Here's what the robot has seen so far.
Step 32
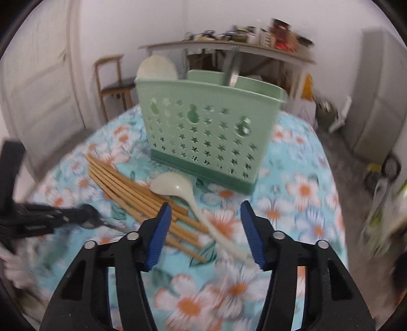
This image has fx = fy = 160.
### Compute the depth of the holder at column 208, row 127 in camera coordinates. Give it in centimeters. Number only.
18.2

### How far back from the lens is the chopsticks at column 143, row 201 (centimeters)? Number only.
19.5

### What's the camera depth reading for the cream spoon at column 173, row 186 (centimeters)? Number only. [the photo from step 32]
19.7

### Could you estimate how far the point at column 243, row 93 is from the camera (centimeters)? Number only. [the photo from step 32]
13.6

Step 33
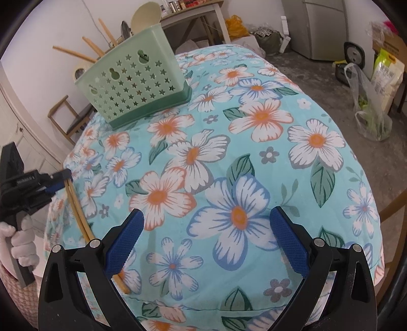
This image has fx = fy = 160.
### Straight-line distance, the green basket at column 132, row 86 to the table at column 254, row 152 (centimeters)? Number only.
21.3

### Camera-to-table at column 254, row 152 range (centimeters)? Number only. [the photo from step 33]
13.6

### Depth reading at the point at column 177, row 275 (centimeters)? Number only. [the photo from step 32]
13.6

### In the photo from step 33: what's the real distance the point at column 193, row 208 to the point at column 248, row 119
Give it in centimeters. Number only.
11.1

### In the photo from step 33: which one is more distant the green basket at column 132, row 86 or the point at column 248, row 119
green basket at column 132, row 86

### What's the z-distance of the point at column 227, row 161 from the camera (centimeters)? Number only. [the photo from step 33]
14.0

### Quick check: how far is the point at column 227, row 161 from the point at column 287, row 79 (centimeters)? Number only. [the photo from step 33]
18.1

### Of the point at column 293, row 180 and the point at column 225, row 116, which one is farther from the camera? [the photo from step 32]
point at column 293, row 180

